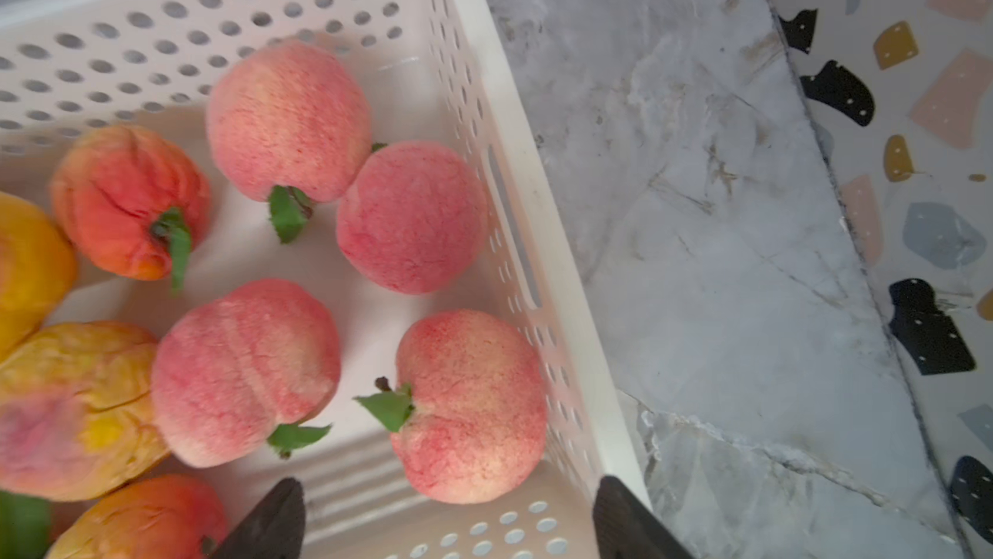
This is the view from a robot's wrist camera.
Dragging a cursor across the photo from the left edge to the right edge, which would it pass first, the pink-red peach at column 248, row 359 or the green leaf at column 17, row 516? the green leaf
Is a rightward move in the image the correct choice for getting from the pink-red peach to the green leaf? no
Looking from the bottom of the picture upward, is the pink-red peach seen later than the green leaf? yes
